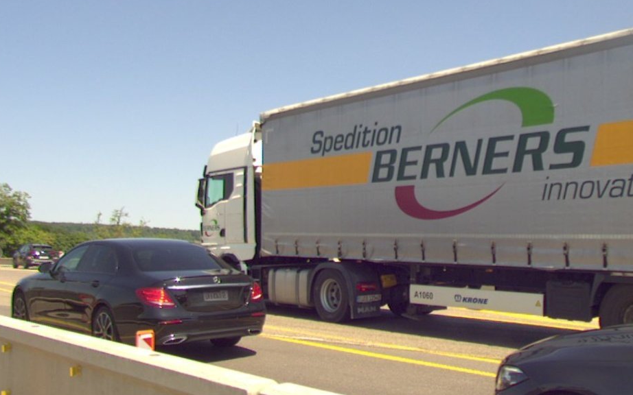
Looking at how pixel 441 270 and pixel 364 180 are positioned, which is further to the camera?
pixel 364 180

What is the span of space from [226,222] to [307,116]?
3.58 metres

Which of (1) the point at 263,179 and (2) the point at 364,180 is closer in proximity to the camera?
(2) the point at 364,180

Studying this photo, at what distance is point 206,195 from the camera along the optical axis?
15.4m

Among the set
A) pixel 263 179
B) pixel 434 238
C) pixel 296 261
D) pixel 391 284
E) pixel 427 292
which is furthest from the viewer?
pixel 296 261

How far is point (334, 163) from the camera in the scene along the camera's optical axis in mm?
12222

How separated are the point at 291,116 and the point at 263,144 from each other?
131 centimetres

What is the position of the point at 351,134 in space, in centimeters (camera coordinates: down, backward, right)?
(-106, -1190, 61)

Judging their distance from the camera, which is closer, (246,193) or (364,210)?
(364,210)

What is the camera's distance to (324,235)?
12.3 m

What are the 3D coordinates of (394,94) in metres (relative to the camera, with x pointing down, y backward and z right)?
(-1.63, -11.12, 1.27)

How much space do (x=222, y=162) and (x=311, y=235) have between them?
385cm

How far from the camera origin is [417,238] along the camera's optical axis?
1059cm

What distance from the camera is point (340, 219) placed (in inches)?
471

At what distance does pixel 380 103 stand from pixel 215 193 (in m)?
5.69

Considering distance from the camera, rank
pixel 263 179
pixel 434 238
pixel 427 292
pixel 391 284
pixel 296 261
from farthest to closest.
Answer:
pixel 296 261 > pixel 263 179 > pixel 427 292 > pixel 391 284 > pixel 434 238

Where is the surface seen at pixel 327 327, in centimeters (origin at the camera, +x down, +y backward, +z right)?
(225, -1216, 22)

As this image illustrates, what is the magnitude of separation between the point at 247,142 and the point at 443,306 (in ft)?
18.0

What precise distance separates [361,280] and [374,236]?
2.56 feet

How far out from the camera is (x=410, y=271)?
13046mm

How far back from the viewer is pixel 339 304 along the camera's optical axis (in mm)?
12134

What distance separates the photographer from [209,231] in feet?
51.6

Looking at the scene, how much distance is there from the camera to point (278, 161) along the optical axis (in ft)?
44.6
